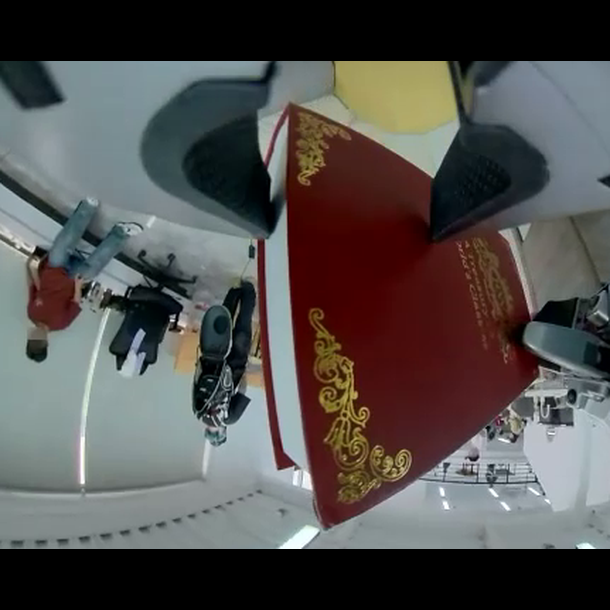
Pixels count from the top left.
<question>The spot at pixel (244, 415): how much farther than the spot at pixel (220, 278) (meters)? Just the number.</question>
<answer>0.96</answer>
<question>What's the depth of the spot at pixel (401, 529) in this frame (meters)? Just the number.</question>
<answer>1.77</answer>
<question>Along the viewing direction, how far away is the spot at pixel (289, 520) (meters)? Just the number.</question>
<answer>2.17</answer>
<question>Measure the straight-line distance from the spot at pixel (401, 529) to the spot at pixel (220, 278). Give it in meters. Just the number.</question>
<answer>4.04</answer>
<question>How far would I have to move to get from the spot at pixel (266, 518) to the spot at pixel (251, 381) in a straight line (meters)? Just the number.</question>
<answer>2.11</answer>
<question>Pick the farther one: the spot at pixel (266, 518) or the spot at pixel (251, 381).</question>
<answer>spot at pixel (251, 381)</answer>
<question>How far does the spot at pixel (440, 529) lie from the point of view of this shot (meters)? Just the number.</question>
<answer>1.53</answer>
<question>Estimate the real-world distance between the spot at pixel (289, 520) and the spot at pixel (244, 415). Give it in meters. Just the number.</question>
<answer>1.78</answer>
